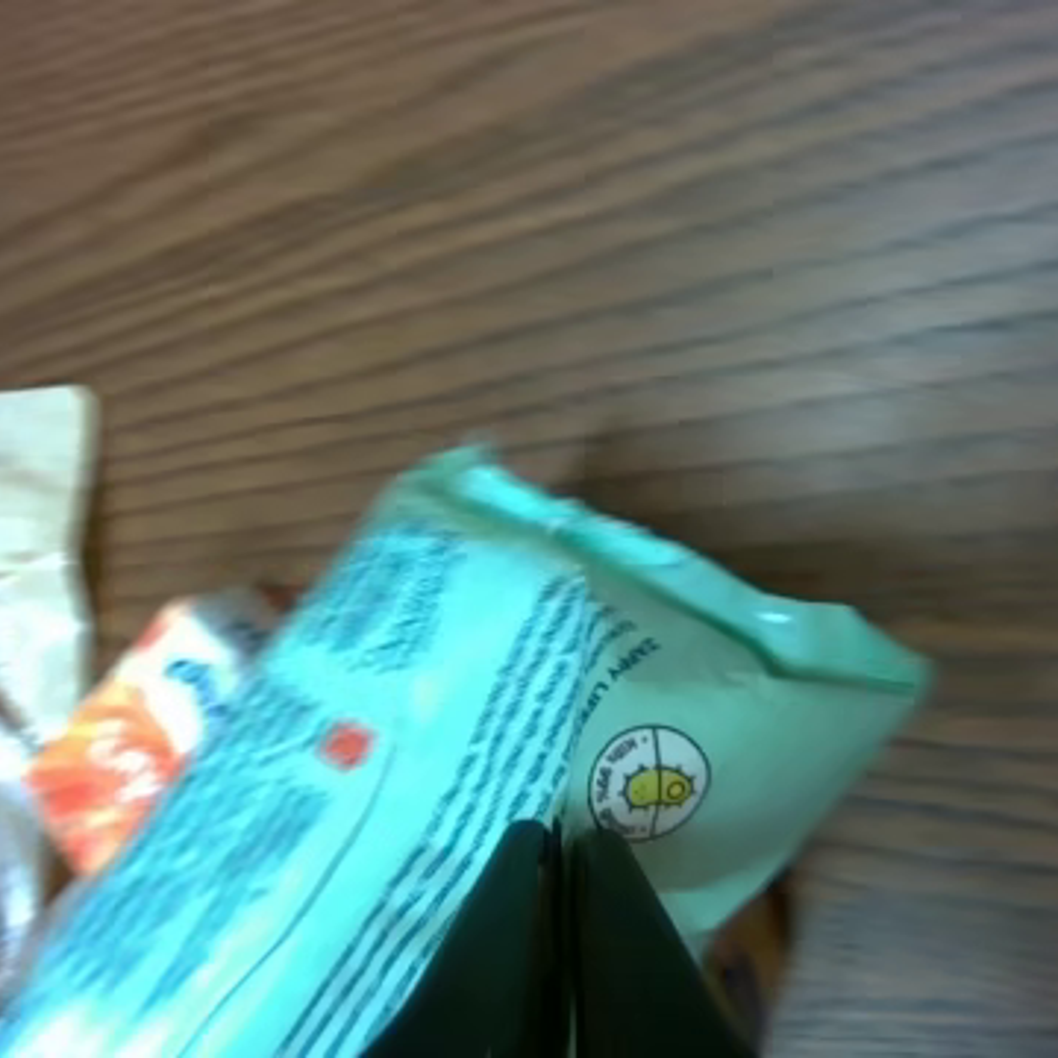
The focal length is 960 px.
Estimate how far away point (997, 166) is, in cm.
16.4
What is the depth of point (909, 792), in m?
0.18
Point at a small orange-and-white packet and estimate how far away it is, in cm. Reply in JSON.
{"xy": [104, 768], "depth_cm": 22.0}
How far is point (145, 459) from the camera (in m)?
0.24
